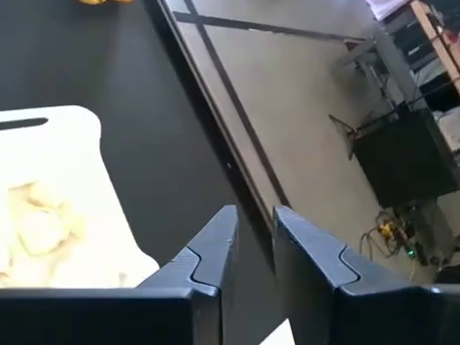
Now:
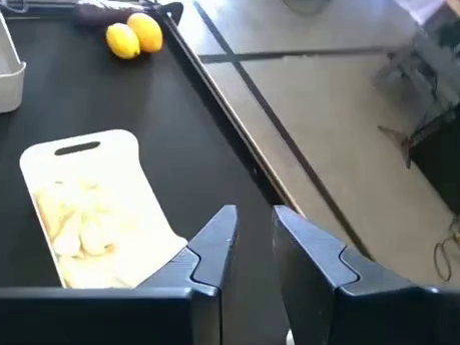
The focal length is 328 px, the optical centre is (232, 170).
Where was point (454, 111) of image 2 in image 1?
[397, 112]
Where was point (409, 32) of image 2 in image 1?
[366, 25]
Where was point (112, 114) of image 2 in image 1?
[64, 75]
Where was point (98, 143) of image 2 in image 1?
[45, 120]
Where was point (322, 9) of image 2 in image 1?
out of view
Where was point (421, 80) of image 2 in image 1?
[373, 76]
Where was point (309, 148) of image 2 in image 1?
[262, 129]
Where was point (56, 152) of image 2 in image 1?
out of view
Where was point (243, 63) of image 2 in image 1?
[206, 27]
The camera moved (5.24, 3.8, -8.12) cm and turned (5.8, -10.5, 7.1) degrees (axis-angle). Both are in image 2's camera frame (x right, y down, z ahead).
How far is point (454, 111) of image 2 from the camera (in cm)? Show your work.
In image 1: (397, 112)
Lens distortion: small
With the camera's turn undone = (397, 112) rotated by (-5.8, 10.5, -7.1) degrees = (469, 115)
Shift in x = 469 - 454 = 15 px
Pixels from centre = 469 - 232 = 237 px
Depth = (focal length × move right - pixels from centre × move ahead) / shift = (328 × 5.24 - 237 × (-8.12)) / 15 = (1718.72 - (-1924.44)) / 15 = 3643.16 / 15 = 242.9 cm
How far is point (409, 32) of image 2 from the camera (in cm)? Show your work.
In image 1: (366, 25)
Lens distortion: small
With the camera's turn undone = (366, 25) rotated by (-5.8, 10.5, -7.1) degrees = (416, 32)
Shift in x = 416 - 409 = 7 px, too small to triangulate
Depth by eye ≈ 398.7 cm
